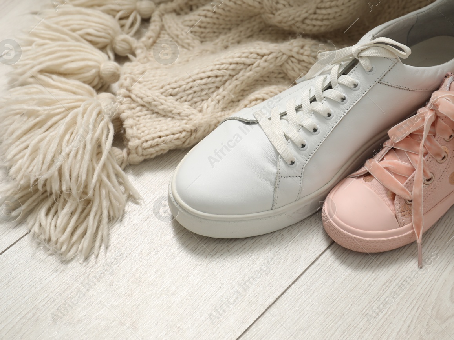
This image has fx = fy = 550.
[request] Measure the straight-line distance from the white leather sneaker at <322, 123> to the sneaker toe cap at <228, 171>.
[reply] Around 70 mm
